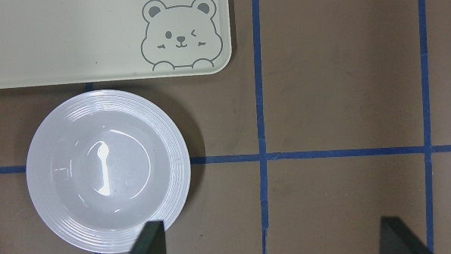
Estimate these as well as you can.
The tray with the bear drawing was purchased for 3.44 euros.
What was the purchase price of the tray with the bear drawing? The tray was purchased for 3.44 euros.
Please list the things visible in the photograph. Plate, tray with a bear drawing, blue lines, brown surface, gripper fingers
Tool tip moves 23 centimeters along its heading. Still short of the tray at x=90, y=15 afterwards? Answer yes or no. yes
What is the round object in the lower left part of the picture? It is a white plate.
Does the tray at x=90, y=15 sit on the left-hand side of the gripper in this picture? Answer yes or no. yes
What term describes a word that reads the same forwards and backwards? A palindrome
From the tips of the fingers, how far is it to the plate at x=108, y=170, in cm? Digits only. 40.3
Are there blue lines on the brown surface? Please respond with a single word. Yes
